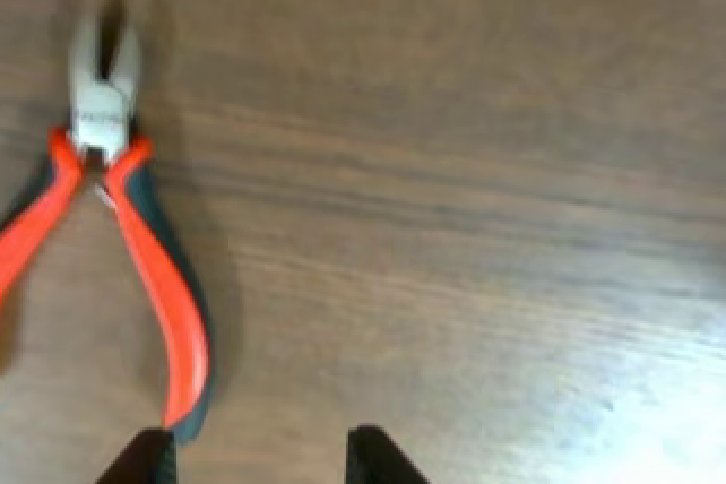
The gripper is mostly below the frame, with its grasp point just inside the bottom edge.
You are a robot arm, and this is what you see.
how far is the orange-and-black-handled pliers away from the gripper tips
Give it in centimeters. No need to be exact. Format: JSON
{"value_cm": 11}
